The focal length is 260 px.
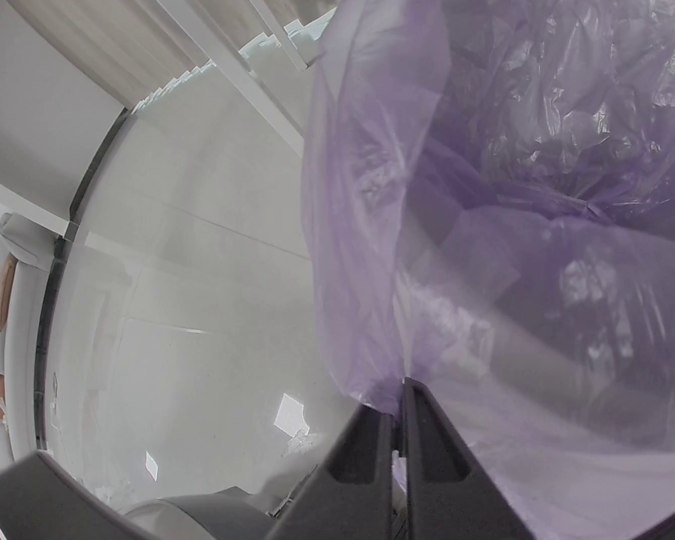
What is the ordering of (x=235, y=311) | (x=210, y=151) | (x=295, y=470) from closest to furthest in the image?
(x=295, y=470) → (x=235, y=311) → (x=210, y=151)

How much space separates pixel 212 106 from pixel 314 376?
91.1 cm

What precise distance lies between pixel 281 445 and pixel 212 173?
581 mm

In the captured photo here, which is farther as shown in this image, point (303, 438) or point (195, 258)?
point (195, 258)

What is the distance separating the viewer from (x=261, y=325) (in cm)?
38.3

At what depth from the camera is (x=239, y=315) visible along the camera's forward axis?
1.347 feet

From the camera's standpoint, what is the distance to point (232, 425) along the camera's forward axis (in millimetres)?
364

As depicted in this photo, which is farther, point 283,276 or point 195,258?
point 195,258

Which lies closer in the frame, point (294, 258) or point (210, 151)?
point (294, 258)

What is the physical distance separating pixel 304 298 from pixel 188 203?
18.17 inches

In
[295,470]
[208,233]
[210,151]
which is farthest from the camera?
[210,151]

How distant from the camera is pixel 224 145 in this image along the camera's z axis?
2.036ft

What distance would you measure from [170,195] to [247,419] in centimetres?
64.0

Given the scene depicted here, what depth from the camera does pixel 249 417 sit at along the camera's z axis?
1.152 ft

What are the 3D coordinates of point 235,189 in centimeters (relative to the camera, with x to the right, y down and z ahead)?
(-21.6, -16.0, 52.3)

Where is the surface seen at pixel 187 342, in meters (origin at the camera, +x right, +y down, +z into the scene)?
(-0.284, 0.135, 0.466)

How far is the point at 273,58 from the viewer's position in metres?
0.71

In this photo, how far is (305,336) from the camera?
341 millimetres

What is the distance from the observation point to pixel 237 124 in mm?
629

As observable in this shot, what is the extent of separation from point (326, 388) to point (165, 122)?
1330 mm

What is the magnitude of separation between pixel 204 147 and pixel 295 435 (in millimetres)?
736

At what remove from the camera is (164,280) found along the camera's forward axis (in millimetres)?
567

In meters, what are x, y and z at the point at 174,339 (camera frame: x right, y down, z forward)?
(-0.330, 0.140, 0.491)
